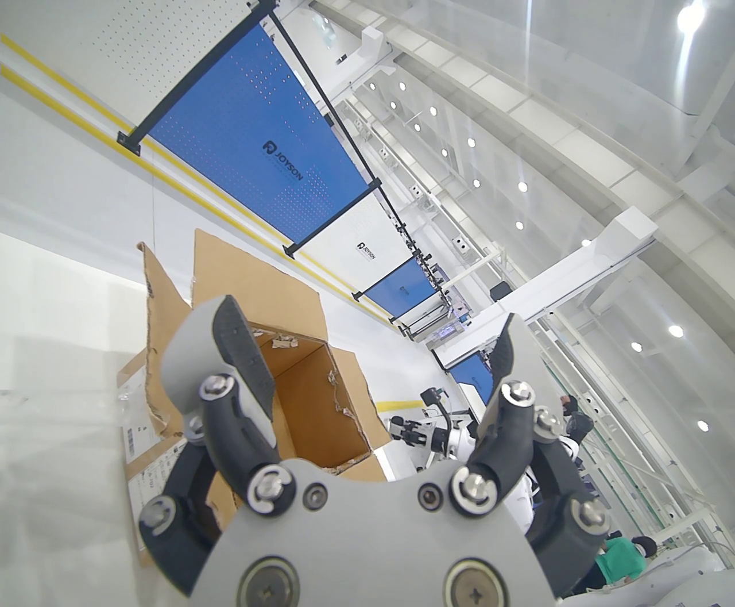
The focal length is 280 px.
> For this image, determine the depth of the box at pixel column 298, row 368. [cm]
59.1 centimetres
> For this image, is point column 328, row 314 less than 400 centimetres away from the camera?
yes
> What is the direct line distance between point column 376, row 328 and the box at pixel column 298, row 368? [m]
3.669 metres
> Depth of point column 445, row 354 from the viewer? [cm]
715.4 centimetres
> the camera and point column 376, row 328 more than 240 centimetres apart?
yes
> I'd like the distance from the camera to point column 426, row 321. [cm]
606.5 centimetres
